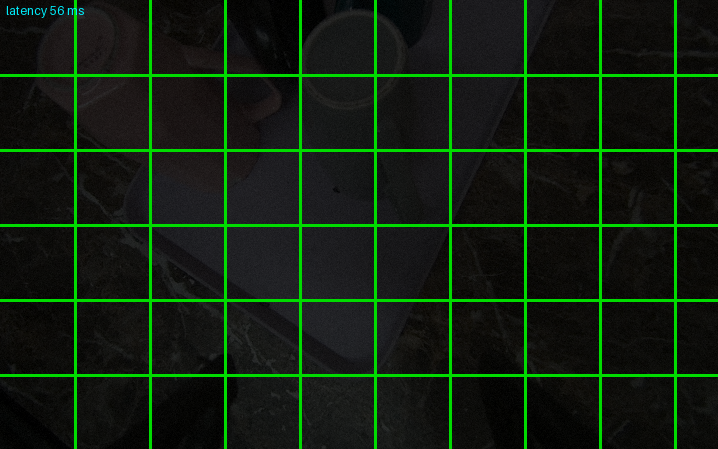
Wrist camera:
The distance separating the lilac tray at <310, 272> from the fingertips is 123mm.
